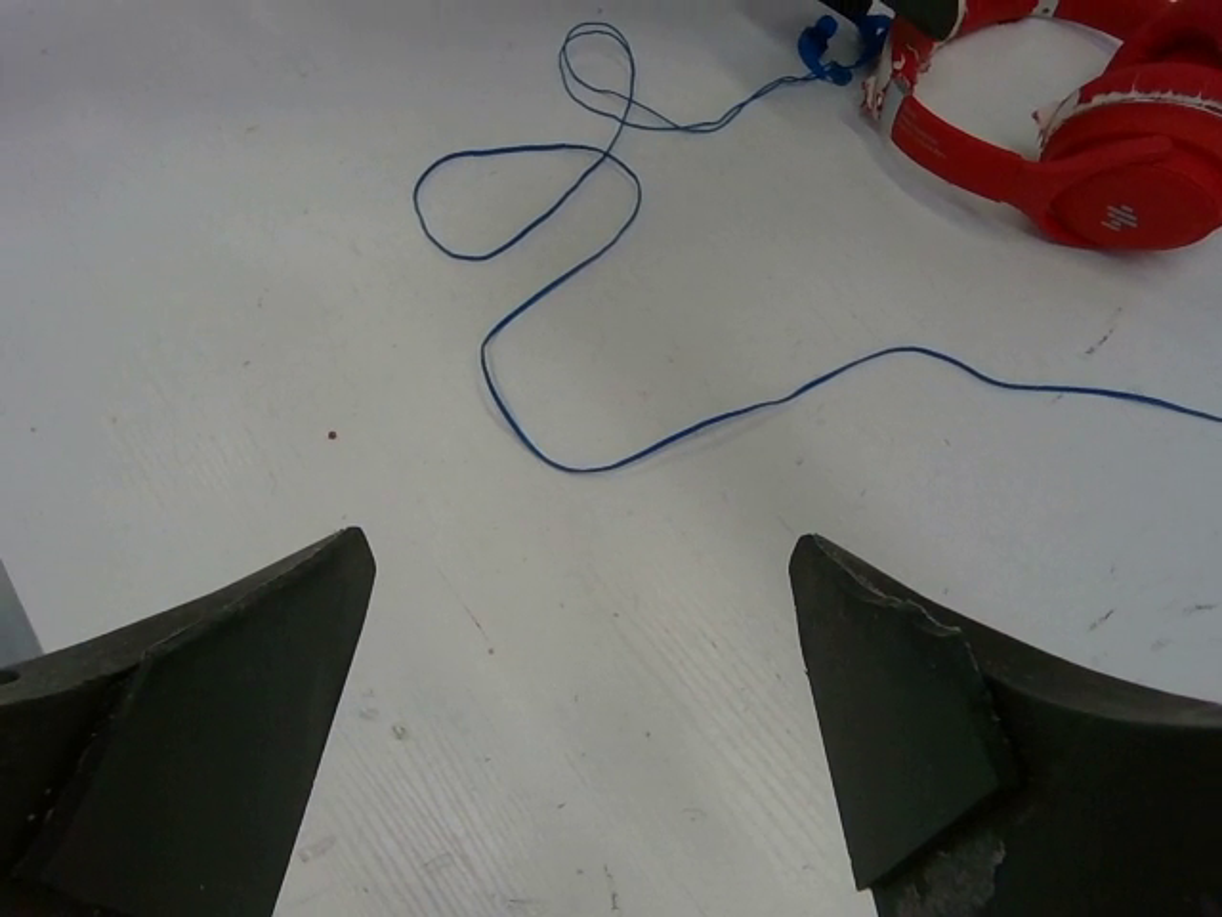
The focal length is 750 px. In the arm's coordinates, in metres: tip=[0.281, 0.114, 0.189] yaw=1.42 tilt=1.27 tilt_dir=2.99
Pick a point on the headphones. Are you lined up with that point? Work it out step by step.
Headphones: pixel (1127, 172)
Spot straight below the gripper: (594, 664)
Offset right in the picture ≈ 0.227 m
Offset up in the picture ≈ 0.199 m
Picture right, in the arm's axes = (cos(yaw), sin(yaw)) = (cos(1.42), sin(1.42)) = (0.150, 0.989)
Picture up, in the arm's axes = (-sin(yaw), cos(yaw)) = (-0.989, 0.150)
Move = offset right × picture right + offset up × picture up = 0.227 × (0.150, 0.989) + 0.199 × (-0.989, 0.150) = (-0.163, 0.254) m
Goal = tip + move = (0.281, 0.114) + (-0.163, 0.254) = (0.118, 0.368) m
Length of the move = √((-0.163)² + 0.254²) = 0.302 m
Lined up (within 0.02 m)? 0.302 ≥ 0.02, so no
